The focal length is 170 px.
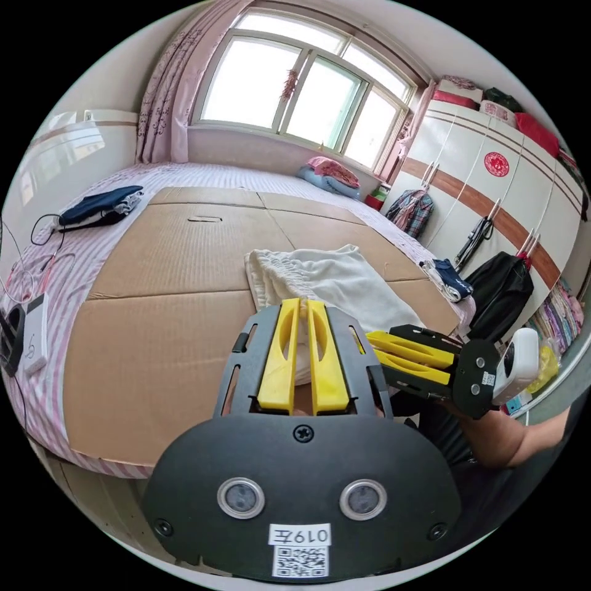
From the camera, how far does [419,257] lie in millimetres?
1243

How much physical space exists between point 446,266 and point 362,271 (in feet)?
3.556

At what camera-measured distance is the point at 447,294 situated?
86.1 centimetres

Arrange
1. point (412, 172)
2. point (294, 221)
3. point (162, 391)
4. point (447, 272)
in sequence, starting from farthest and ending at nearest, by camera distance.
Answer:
1. point (412, 172)
2. point (447, 272)
3. point (294, 221)
4. point (162, 391)

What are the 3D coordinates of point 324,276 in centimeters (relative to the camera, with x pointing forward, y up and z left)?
(46.5, 6.6, -7.2)

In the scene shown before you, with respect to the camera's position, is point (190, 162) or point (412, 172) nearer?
point (190, 162)

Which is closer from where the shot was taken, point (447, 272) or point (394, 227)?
point (447, 272)

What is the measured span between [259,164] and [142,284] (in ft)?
8.558

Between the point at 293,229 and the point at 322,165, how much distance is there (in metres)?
1.862

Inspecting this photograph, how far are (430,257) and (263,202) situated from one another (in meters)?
1.577

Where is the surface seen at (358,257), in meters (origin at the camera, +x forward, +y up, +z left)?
(0.646, 0.168, -0.239)

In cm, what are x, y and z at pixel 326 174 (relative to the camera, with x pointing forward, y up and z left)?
(193.5, 166.6, -38.2)

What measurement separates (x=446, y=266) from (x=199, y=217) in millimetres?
1628

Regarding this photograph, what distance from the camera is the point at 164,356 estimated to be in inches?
9.42

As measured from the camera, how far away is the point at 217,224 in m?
0.603

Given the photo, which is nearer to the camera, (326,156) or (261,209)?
(261,209)

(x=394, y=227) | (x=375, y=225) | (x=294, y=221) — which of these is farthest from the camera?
(x=394, y=227)

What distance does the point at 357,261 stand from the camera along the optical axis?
619mm

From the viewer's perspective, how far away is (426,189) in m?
1.984

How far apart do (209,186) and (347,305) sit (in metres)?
1.288

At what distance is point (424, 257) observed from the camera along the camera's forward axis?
1.288 m

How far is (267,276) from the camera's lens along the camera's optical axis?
0.373 meters

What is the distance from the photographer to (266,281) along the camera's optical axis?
36.8 centimetres
